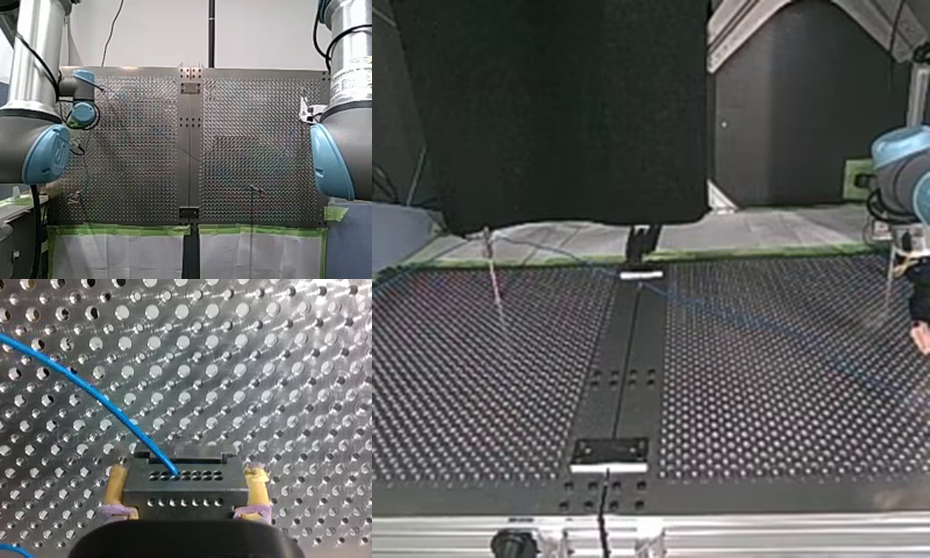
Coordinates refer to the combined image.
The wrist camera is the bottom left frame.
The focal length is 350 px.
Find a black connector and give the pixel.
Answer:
(185, 488)

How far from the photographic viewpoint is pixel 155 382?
0.864ft

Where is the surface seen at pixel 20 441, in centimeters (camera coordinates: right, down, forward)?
(-12.8, 1.8, 27.1)

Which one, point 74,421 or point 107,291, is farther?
point 74,421

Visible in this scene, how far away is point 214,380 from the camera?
0.867ft

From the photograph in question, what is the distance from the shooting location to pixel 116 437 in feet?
0.89

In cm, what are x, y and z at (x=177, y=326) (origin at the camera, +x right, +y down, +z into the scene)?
(-0.6, -6.6, 25.1)

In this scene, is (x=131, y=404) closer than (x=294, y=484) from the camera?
Yes

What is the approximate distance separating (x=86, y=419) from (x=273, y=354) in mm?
148

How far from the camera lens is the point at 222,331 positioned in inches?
9.93

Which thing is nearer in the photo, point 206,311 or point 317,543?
point 206,311

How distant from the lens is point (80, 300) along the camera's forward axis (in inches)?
9.49

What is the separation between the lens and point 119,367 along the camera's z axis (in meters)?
0.26

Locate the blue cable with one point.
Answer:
(55, 364)

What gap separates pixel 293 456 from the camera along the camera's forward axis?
0.28 m

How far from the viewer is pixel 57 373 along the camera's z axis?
0.840 ft

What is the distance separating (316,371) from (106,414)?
16.1 cm

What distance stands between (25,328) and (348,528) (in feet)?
1.01

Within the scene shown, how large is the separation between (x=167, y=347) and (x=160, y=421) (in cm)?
5.7
